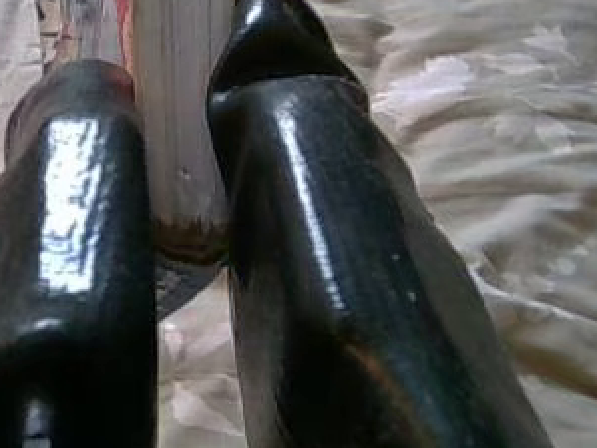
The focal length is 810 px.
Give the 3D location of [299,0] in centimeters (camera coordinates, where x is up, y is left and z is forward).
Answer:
(2.3, 0.0, 8.1)

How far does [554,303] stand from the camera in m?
0.427

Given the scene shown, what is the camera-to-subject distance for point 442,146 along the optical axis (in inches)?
19.53

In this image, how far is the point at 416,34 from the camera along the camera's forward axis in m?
0.554

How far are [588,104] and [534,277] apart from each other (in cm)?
13.1

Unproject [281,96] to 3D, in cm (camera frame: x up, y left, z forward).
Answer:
(1.2, 0.2, 7.4)

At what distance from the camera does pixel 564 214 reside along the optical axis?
1.503 ft

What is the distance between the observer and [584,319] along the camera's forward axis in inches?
16.59

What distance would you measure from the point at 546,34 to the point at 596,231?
15.3 centimetres

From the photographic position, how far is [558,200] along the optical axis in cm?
46.4

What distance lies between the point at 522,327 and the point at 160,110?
0.366 metres

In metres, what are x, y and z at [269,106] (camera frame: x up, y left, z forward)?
(0.011, 0.003, 0.073)

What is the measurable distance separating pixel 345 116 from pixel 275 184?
1.0 centimetres

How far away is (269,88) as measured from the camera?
7.5 cm

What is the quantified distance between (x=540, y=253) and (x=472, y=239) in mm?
34

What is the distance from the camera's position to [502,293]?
1.401ft

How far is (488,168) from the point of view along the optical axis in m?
0.482
